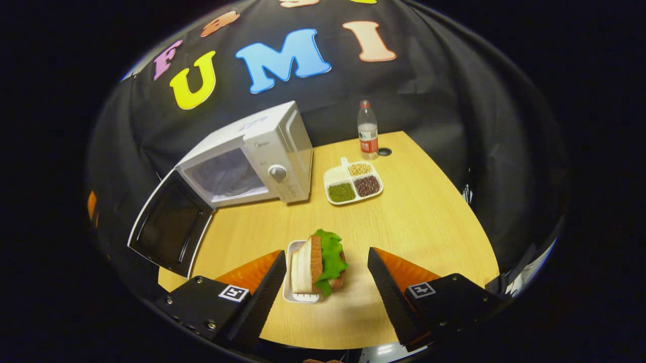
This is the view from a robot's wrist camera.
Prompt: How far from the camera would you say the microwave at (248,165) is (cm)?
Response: about 41.0 centimetres

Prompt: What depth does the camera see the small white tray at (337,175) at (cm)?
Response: about 47.9 centimetres

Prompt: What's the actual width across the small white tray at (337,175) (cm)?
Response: about 15.5 centimetres

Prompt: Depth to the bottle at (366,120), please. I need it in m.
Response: about 0.417 metres

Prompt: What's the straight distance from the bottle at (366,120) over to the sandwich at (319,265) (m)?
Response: about 0.422 metres

